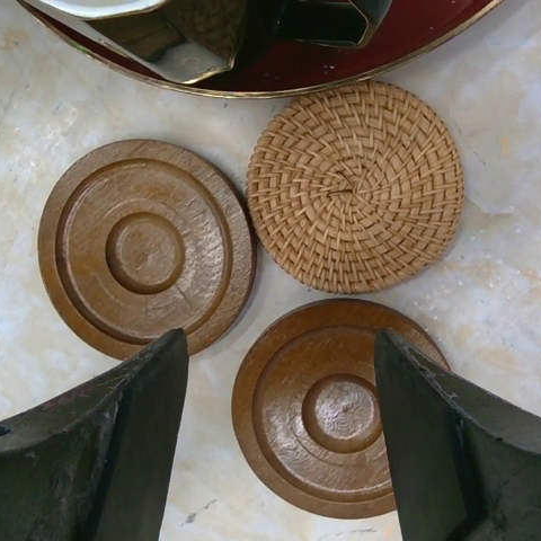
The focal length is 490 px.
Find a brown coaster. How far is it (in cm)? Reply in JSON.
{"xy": [144, 241], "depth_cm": 24.0}
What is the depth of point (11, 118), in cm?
24.6
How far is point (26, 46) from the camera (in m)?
0.24
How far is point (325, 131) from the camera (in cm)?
22.4
